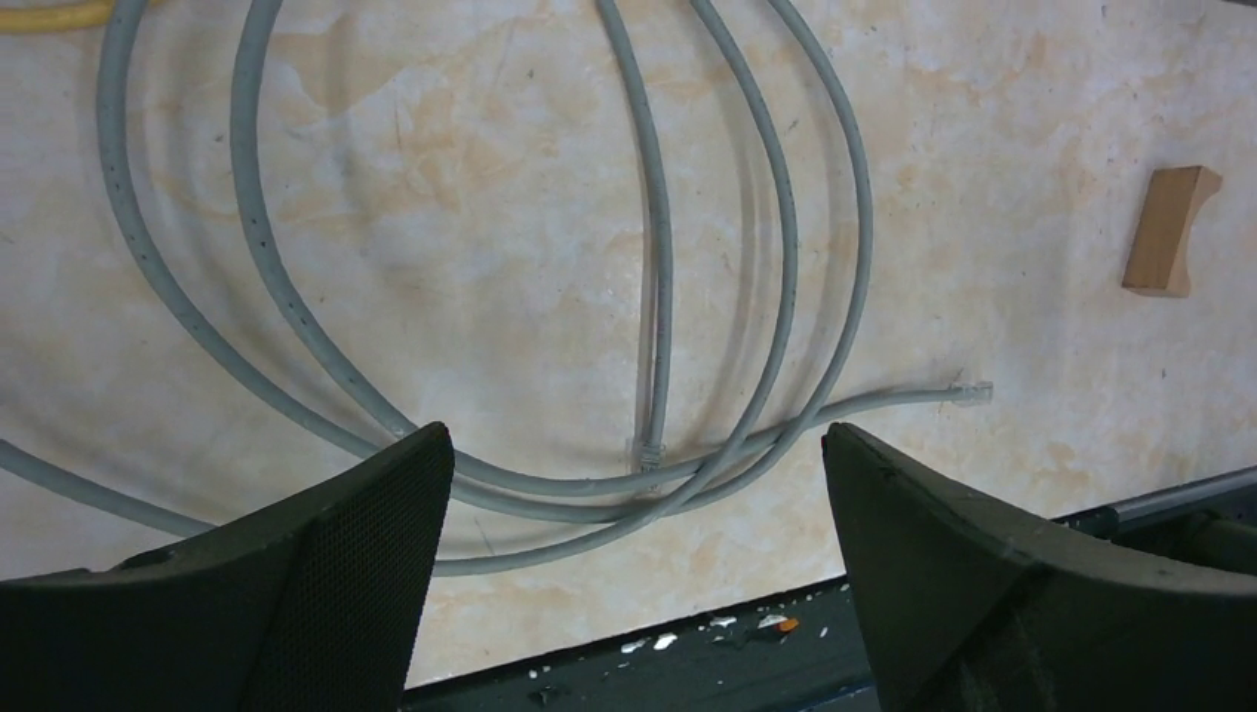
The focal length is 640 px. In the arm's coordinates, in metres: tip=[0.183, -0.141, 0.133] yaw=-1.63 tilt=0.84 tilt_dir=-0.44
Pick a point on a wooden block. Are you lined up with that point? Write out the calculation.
Wooden block: pixel (1180, 186)
Going straight down, the gripper lands at: (521, 372)
Gap right in the picture: about 0.393 m
Gap up in the picture: about 0.097 m
Picture right, in the arm's axes = (cos(yaw), sin(yaw)) = (cos(-1.63), sin(-1.63)) = (-0.059, -0.998)
Picture up, in the arm's axes = (-sin(yaw), cos(yaw)) = (0.998, -0.059)
Move = gap right * picture right + gap up * picture up = 0.393 * (-0.059, -0.998) + 0.097 * (0.998, -0.059) = (0.074, -0.398) m
Goal = tip + move = (0.183, -0.141) + (0.074, -0.398) = (0.257, -0.539) m
Length of the move = sqrt(0.074^2 + (-0.398)^2) = 0.405 m
Lined up (within 0.02 m)? 0.405 >= 0.02, so no
